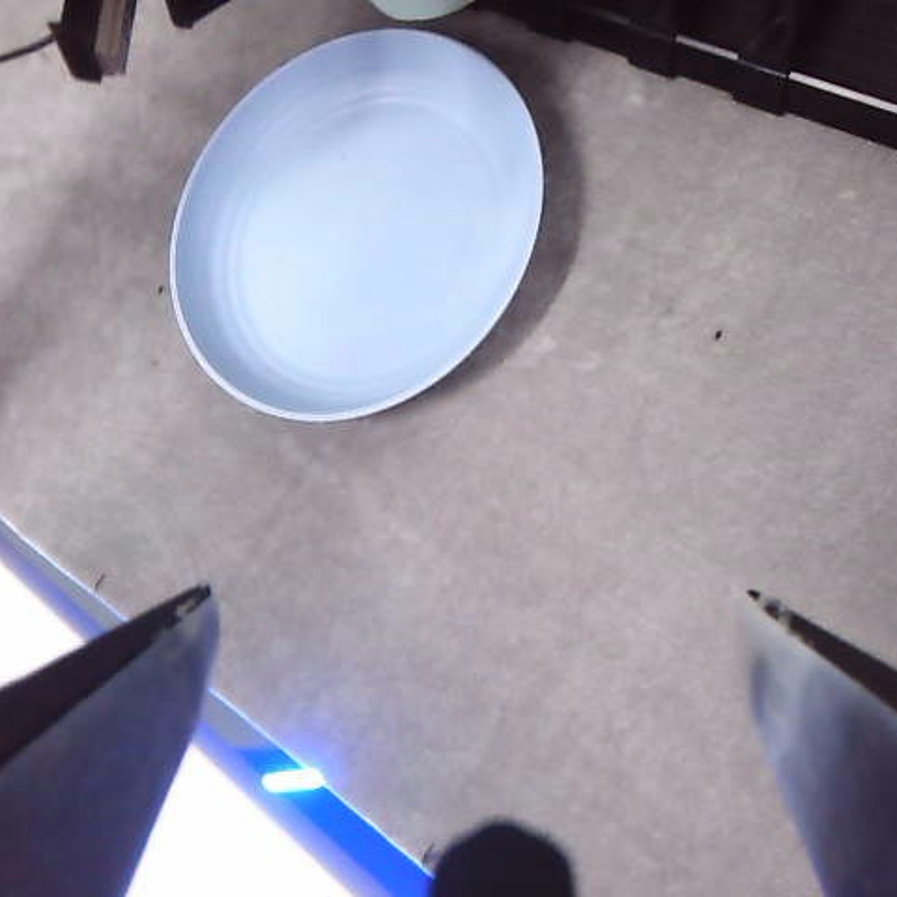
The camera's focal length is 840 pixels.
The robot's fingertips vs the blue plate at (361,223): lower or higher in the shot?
lower
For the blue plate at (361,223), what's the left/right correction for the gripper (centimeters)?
6.5 cm left
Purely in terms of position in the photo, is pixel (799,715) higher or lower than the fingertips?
lower
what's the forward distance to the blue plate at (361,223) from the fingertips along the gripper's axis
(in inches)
12.8 in
